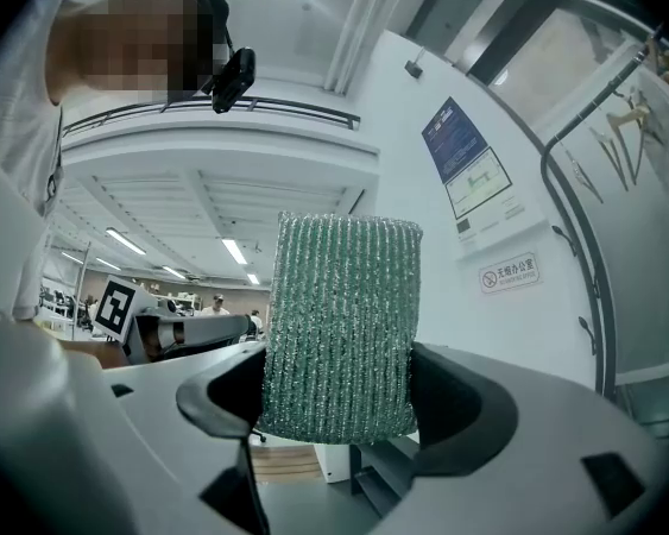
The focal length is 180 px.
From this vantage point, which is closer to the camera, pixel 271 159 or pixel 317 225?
pixel 317 225

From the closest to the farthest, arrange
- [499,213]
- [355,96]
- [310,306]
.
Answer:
[310,306]
[499,213]
[355,96]

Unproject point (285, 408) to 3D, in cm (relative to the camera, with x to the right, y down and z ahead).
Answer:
(-2.7, 7.8, 8.4)

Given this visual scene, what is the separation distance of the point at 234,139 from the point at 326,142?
83.9 cm

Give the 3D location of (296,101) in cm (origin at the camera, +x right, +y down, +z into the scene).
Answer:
(-55.5, -233.8, 193.2)

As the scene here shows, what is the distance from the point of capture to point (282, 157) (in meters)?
1.355

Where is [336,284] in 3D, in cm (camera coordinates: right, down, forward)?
(0.1, 1.0, 10.0)

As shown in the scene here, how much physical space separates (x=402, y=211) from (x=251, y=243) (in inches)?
118.13

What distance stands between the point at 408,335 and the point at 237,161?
5.991 ft

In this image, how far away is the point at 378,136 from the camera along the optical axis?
61.49 inches

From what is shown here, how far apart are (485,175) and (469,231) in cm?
25.1

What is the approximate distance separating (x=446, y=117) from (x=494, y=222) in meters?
0.693

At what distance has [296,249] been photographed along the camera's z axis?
0.103 meters

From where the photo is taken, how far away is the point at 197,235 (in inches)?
114.66

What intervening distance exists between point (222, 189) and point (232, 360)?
101.01 inches

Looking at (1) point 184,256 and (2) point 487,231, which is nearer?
(2) point 487,231

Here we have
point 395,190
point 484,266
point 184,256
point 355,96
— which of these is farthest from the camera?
point 184,256

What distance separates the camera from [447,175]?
2.505 feet

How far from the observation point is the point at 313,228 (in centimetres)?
10.5

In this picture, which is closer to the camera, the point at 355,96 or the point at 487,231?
the point at 487,231

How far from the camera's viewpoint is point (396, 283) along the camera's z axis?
99mm

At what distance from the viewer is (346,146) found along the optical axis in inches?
60.38

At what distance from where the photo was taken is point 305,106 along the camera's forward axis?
74.60 inches
